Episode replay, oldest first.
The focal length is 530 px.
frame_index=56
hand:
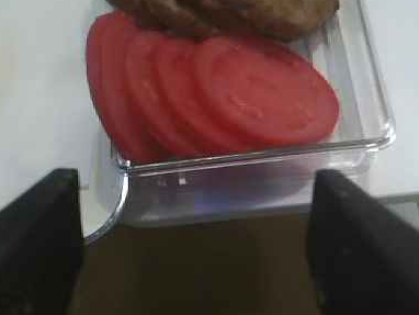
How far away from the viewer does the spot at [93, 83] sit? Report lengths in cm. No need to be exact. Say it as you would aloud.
Twenty-four centimetres
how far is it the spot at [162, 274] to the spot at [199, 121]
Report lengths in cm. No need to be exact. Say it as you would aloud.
Eighty-eight centimetres
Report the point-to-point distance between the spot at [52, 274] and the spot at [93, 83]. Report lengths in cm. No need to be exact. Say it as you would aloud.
Fifteen centimetres
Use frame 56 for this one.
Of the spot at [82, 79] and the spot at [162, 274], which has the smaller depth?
The spot at [82, 79]
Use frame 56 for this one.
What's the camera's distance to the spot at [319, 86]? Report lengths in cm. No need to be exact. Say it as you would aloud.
Twenty-nine centimetres
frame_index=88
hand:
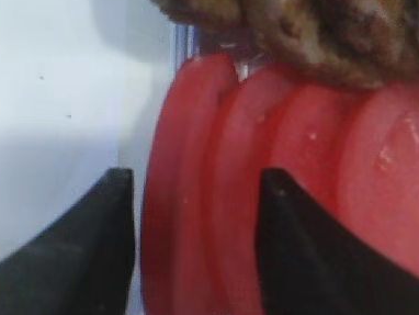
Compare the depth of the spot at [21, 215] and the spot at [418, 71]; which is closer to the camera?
The spot at [418, 71]
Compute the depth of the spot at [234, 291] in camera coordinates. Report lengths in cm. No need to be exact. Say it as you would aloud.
Thirteen centimetres
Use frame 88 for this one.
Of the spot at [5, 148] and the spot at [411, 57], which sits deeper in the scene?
The spot at [5, 148]
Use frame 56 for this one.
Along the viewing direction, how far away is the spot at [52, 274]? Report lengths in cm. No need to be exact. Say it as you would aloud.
Eleven centimetres
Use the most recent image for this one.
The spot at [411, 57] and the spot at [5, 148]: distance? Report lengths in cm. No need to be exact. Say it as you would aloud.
Fourteen centimetres
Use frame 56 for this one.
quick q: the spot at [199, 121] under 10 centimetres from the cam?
No
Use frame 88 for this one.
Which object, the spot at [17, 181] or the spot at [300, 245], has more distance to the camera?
The spot at [17, 181]
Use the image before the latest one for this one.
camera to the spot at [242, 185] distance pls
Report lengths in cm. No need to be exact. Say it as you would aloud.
Twenty-nine centimetres
